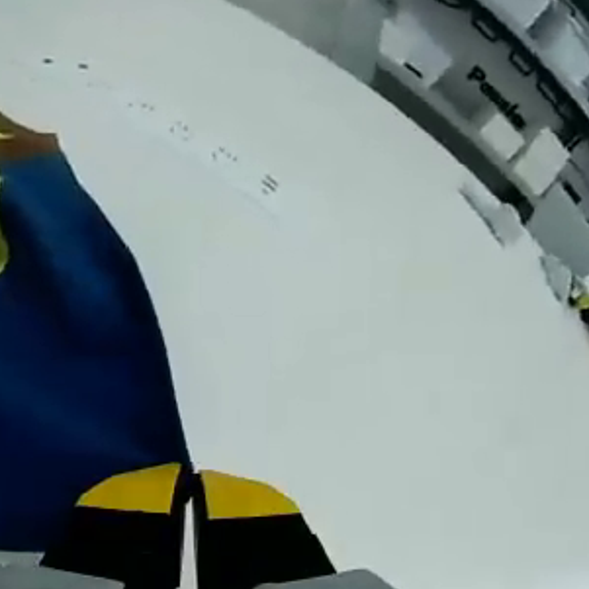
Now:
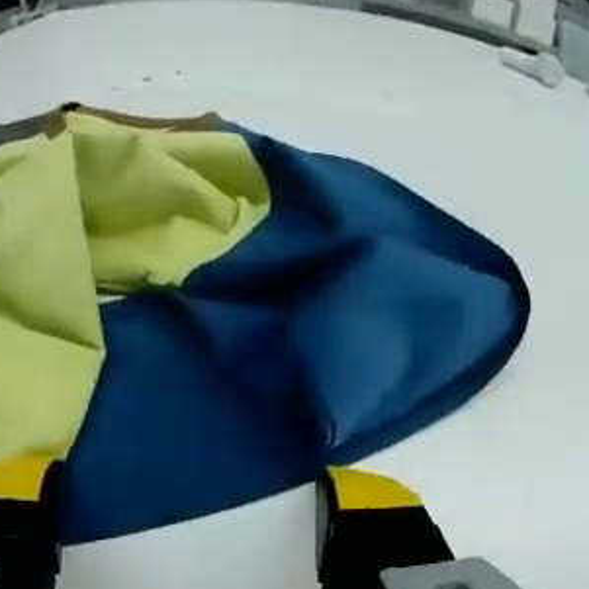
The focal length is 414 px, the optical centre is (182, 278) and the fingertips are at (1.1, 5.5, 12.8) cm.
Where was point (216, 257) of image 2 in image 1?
out of view
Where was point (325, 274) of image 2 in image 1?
out of view
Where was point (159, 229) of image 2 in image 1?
out of view
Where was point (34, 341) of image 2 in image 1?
out of view
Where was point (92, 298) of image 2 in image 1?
out of view
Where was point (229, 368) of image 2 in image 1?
out of view
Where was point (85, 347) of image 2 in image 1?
out of view
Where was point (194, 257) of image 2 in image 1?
out of view
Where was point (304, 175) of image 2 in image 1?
[41, 256]
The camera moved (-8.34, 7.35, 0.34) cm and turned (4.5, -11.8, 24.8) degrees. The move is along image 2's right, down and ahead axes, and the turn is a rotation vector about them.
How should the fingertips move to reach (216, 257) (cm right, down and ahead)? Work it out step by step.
Match in image 1: out of view, so can't triangulate
Estimated depth ≈ 17.2 cm
Right of the camera = (x - centre x) * depth / focal length = (216 - 182) * 17.2 / 414 = 1.4 cm
Down from the camera = (y - centre y) * depth / focal length = (257 - 278) * 17.2 / 414 = -0.9 cm
From the fingertips = (right, down, depth) - fingertips = (1.4, -0.9, 17.2) - (1.1, 5.5, 12.8) = (0.3, -6.4, 4.4) cm
Between the fingers? no
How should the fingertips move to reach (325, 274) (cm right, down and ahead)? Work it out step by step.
Match in image 1: out of view, so can't triangulate
Estimated depth ≈ 16.0 cm
Right of the camera ≈ 5.8 cm
Down from the camera ≈ -0.1 cm
From the fingertips = (right, down, depth) - fingertips = (5.8, -0.1, 16.0) - (1.1, 5.5, 12.8) = (4.7, -5.6, 3.2) cm
Between the fingers? no
